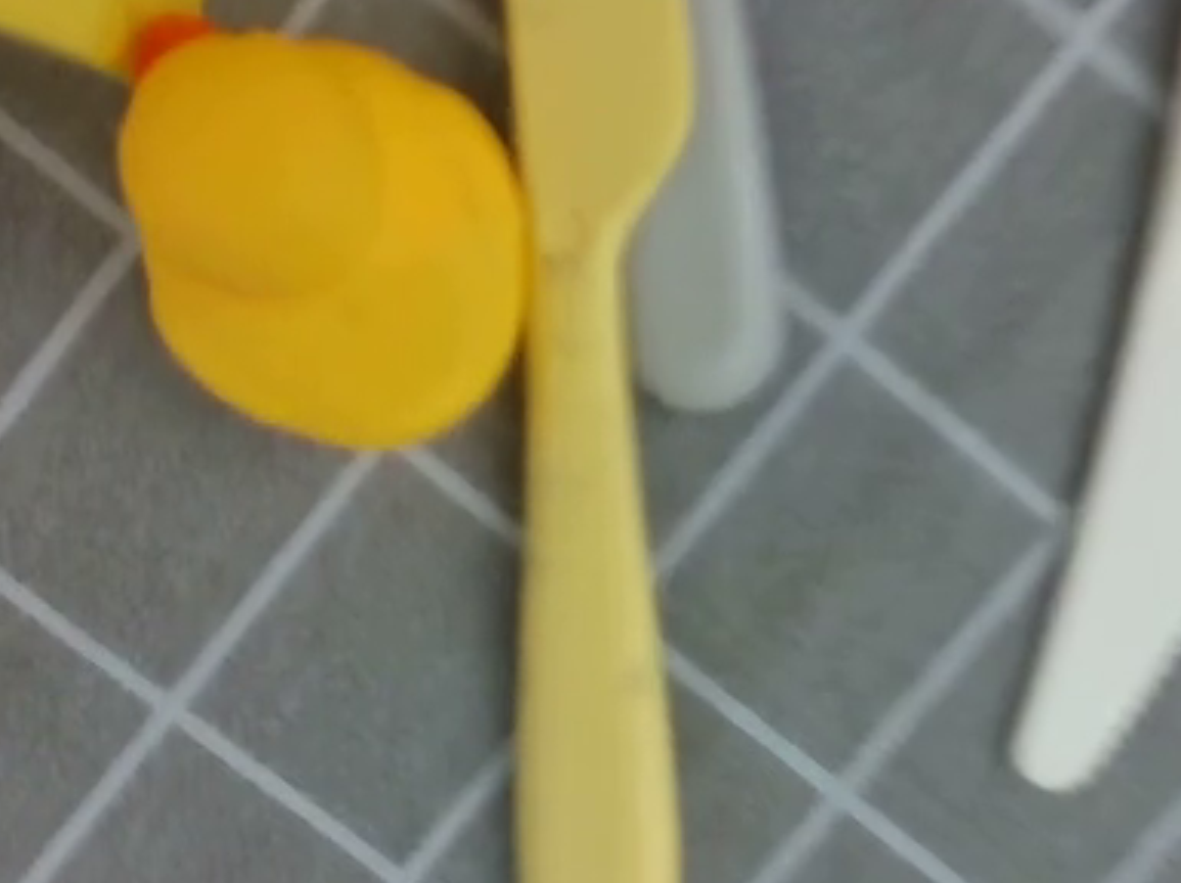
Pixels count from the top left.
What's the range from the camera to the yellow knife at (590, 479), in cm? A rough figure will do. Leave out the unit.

24

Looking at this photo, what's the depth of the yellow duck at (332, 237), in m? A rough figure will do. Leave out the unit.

0.21

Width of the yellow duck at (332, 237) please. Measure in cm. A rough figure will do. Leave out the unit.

5

